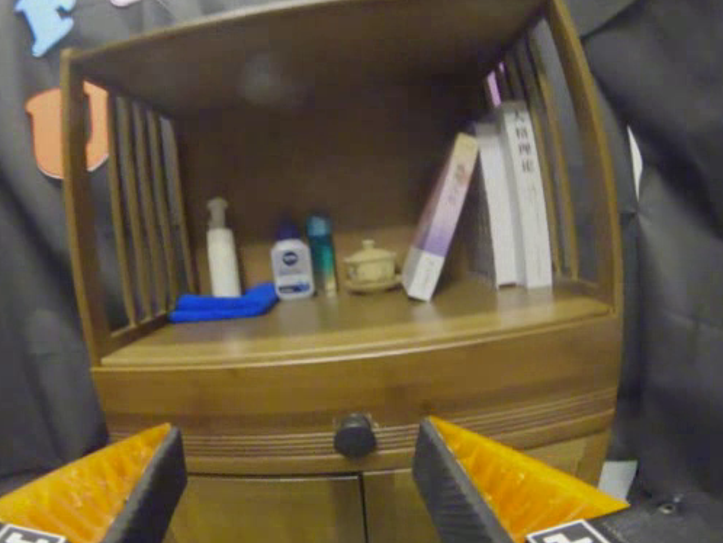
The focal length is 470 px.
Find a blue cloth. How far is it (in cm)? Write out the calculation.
Location: (198, 307)
Edges: (172, 312), (276, 297)
Size in the image = √((276 − 172)² + (312 − 297)²) = 105 px
Actual size ≈ 15.0 cm
Depth = focal length × actual size ÷ size in the image = 470 × 15.0 ÷ 105 = 67.1 cm
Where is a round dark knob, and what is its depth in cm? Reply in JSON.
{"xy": [353, 442], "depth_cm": 37.2}
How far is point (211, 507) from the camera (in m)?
0.425
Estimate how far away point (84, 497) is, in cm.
8.9
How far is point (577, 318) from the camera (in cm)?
39.2
